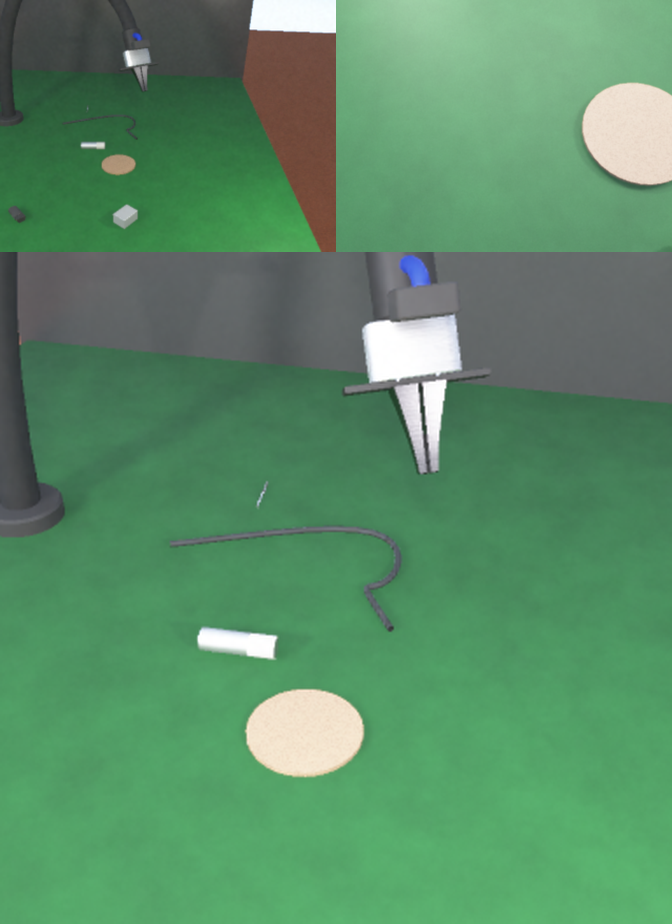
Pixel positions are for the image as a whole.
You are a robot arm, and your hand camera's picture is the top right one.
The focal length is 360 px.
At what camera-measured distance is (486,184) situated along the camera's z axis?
29.9cm

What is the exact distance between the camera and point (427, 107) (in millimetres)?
331

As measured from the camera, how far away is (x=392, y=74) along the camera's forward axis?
34.7 centimetres

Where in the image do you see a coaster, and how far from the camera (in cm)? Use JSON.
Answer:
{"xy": [640, 133], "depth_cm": 31.7}

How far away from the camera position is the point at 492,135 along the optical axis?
1.047ft

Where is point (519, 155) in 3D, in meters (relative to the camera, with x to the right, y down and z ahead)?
(0.013, 0.026, 0.311)

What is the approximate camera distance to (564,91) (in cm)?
34.0

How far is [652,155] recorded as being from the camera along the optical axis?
0.308 metres

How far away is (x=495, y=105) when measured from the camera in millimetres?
333

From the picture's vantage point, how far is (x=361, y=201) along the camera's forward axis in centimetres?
29.1
